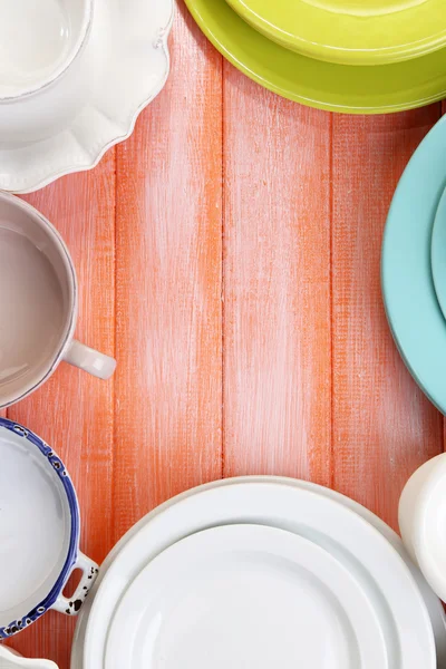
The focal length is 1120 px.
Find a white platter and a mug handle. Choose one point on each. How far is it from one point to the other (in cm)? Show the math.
White platter: pixel (291, 519), depth ~ 76.3 cm
Mug handle: pixel (80, 589), depth ~ 78.4 cm
Offset across the image ~ 15.6 cm
Depth offset = 78.4 - 76.3 = 2.1 cm
Straight-line distance = sqrt(offset across the image**2 + depth offset**2) = sqrt(15.6**2 + 2.1**2) = 15.7 cm
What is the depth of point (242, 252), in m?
0.827
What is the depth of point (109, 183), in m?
0.828
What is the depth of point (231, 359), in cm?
82.6
